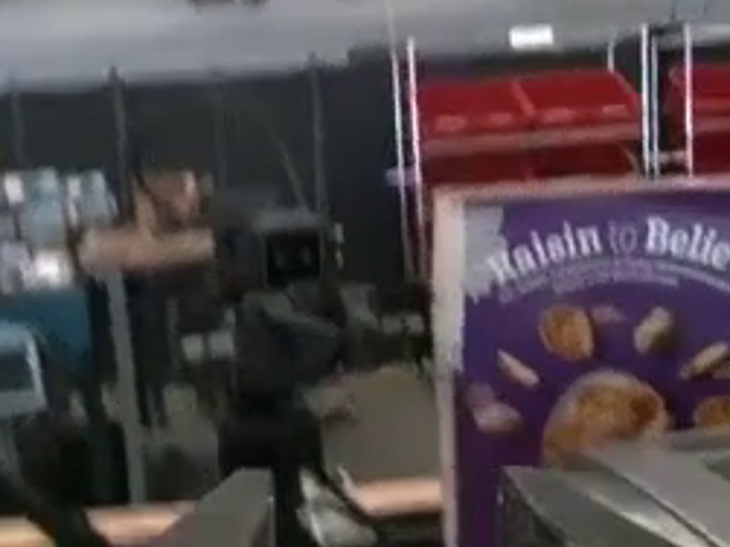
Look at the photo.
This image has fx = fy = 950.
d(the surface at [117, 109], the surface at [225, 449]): 13.1 ft
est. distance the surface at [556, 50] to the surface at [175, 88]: 6.1 ft
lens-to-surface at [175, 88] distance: 14.7 ft
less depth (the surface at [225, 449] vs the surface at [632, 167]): the surface at [225, 449]
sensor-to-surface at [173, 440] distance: 10.5 ft
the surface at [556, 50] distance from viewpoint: 15.7 ft
